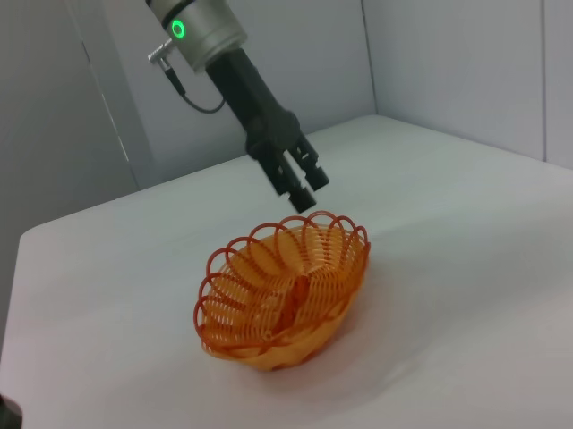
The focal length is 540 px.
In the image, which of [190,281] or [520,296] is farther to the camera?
[190,281]

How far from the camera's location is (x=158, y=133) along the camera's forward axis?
83.2 centimetres

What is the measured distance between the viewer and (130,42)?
2.530ft

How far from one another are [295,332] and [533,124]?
0.40 metres

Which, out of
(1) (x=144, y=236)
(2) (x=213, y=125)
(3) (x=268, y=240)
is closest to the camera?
(3) (x=268, y=240)

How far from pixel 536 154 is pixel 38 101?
2.406 ft

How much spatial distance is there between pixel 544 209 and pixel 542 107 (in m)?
0.13

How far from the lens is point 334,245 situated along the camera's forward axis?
475mm

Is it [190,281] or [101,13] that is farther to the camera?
[101,13]

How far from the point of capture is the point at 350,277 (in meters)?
0.42

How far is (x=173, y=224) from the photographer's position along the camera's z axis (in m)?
0.68

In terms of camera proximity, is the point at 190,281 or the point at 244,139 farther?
the point at 244,139

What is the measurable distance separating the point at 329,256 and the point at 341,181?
0.737 feet

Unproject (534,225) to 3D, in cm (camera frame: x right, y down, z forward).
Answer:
(21.7, 0.9, 48.9)

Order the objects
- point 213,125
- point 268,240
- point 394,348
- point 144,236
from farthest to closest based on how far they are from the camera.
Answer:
point 213,125, point 144,236, point 268,240, point 394,348

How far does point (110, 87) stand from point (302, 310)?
55.6cm

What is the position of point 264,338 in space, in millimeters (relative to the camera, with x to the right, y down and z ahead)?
(-21, 94, 416)

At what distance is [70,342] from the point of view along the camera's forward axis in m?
0.48

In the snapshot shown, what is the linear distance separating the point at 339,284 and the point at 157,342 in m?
0.16

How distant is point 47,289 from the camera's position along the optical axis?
59.3 centimetres

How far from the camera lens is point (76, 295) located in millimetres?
565

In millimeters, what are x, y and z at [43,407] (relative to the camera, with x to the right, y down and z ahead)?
(-188, 145, 413)

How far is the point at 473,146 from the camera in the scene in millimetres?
693
